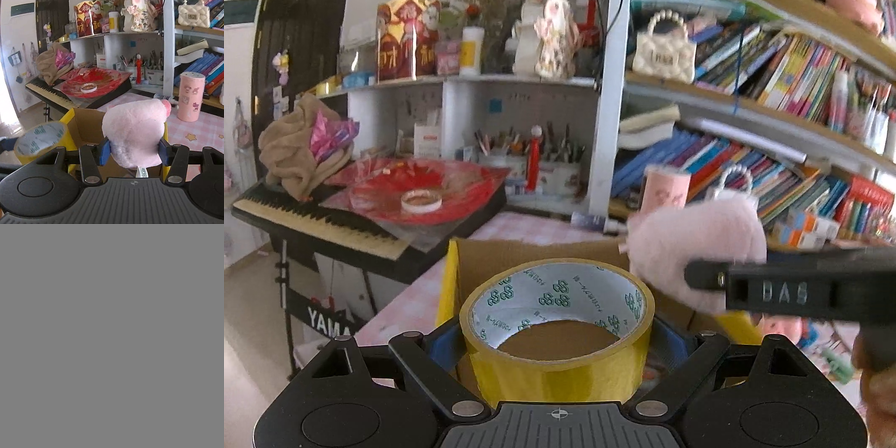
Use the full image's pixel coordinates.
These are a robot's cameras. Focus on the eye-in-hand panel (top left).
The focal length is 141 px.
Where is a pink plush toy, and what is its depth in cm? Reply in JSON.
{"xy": [134, 129], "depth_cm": 11.6}
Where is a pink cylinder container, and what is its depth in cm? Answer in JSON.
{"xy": [190, 97], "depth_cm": 42.8}
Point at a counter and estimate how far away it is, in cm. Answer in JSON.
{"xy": [223, 131], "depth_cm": 40.6}
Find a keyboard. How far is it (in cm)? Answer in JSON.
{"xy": [50, 91], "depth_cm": 74.4}
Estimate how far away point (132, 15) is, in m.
0.482
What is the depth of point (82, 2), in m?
0.633
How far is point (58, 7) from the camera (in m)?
1.238
